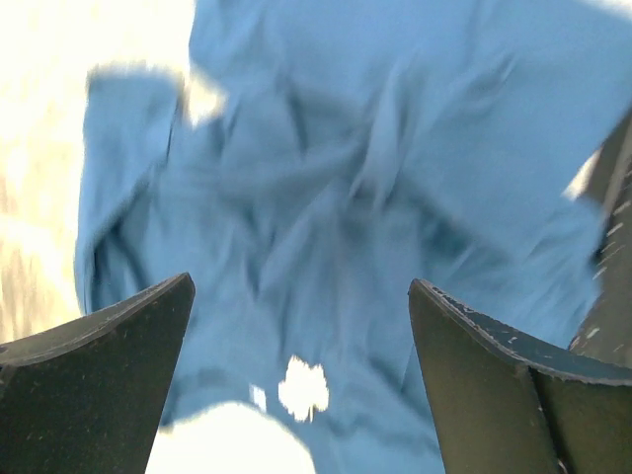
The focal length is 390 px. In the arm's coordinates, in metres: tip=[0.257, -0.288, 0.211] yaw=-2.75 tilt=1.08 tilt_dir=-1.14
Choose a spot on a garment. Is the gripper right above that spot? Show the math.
Garment: at (398, 142)
Where the gripper would land: (323, 302)
Offset right in the picture ≈ 0.054 m
Offset up in the picture ≈ 0.102 m
Picture right, in the arm's axes = (cos(yaw), sin(yaw)) = (cos(-2.75), sin(-2.75)) = (-0.924, -0.382)
Picture up, in the arm's axes = (-sin(yaw), cos(yaw)) = (0.382, -0.924)
Move = offset right · picture right + offset up · picture up = 0.054 · (-0.924, -0.382) + 0.102 · (0.382, -0.924) = (-0.011, -0.115) m
Goal = tip + move = (0.257, -0.288) + (-0.011, -0.115) = (0.246, -0.403) m
Length of the move = √((-0.011)² + (-0.115)²) = 0.116 m
Lined up (within 0.02 m)? 0.116 ≥ 0.02, so no
